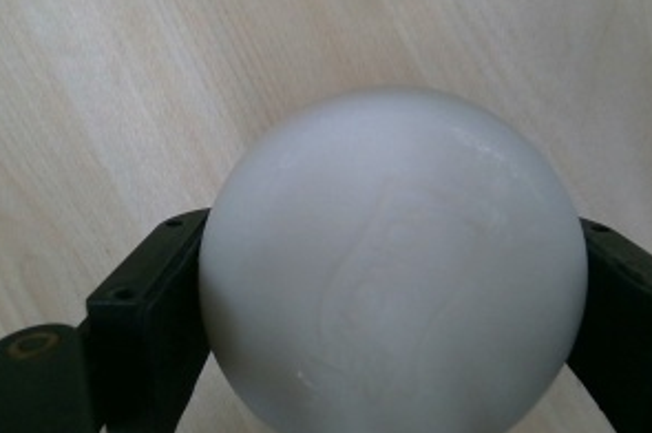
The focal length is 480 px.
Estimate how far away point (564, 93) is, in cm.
13.5
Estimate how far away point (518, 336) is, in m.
0.072
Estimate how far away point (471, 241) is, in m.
0.069
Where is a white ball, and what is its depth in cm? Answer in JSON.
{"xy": [394, 244], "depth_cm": 6.9}
